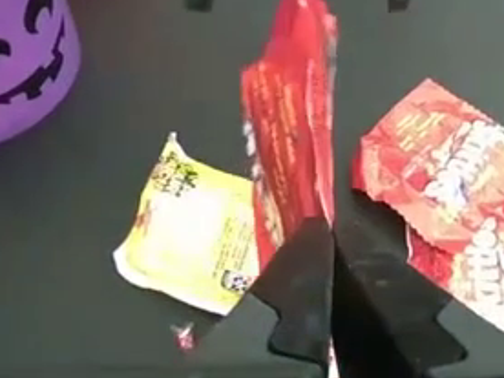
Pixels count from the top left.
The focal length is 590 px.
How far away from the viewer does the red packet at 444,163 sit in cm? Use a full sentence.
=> The camera sees the red packet at 444,163 at a depth of 28.9 centimetres.
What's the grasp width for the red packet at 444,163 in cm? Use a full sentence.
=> The red packet at 444,163 is roughly 7.1 centimetres across.
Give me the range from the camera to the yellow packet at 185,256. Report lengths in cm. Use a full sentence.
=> The distance between the lens and the yellow packet at 185,256 is 26.8 centimetres.
